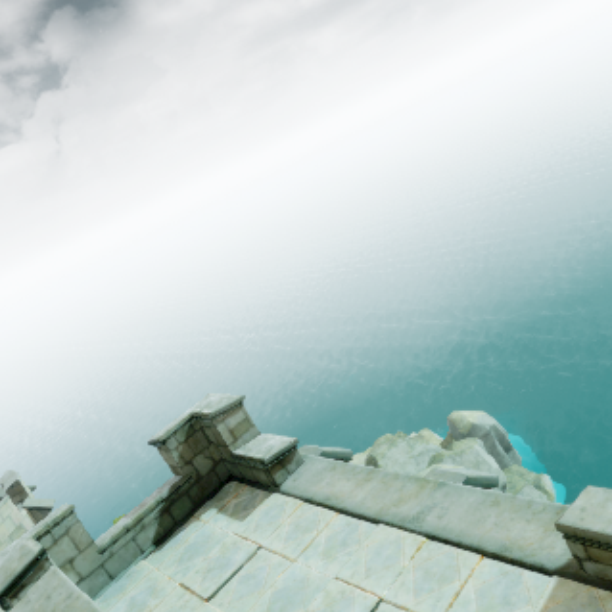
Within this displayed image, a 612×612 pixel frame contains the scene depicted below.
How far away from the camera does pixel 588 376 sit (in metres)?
53.8

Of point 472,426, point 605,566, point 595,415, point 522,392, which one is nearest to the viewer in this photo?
point 605,566

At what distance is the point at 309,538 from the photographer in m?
8.60

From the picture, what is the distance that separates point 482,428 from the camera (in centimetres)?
3942

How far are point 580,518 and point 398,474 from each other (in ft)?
11.3

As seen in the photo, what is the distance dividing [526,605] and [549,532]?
794 millimetres

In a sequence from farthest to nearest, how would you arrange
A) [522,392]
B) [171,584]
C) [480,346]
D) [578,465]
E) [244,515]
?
[480,346] → [522,392] → [578,465] → [244,515] → [171,584]

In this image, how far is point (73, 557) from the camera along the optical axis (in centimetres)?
1013

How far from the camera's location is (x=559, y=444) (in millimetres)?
48229

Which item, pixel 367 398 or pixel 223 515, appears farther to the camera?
pixel 367 398

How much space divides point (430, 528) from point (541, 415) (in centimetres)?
4928

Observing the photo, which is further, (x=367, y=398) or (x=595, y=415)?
(x=367, y=398)

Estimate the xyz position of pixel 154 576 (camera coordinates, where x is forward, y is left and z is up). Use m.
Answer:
(9.88, 2.06, -3.87)

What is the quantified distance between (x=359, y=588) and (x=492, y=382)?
6157 centimetres

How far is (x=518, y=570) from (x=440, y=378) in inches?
2650

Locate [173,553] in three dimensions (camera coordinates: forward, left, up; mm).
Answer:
(10230, 1866, -3694)

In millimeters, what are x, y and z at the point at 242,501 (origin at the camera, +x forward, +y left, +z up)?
(10547, 888, -3091)

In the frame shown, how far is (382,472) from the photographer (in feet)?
29.2

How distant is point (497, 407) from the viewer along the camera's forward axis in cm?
5672

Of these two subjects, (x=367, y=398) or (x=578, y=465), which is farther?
(x=367, y=398)

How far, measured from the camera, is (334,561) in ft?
26.0

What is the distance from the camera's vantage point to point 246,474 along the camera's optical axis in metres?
10.9

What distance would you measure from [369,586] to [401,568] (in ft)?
1.33
